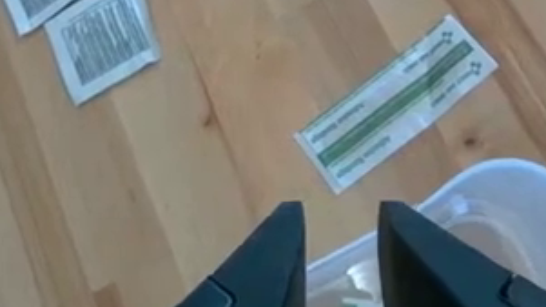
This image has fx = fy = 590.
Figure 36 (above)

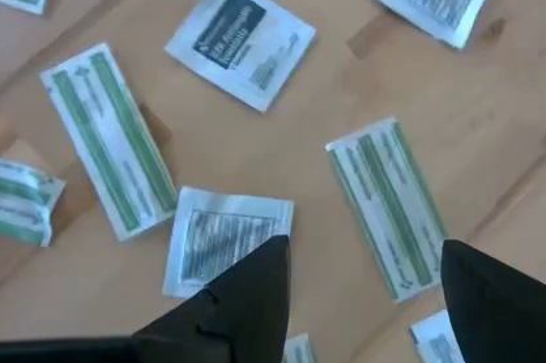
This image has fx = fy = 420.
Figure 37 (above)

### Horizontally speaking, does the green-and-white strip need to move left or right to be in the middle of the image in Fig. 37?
right

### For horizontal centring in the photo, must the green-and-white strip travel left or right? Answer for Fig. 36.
left

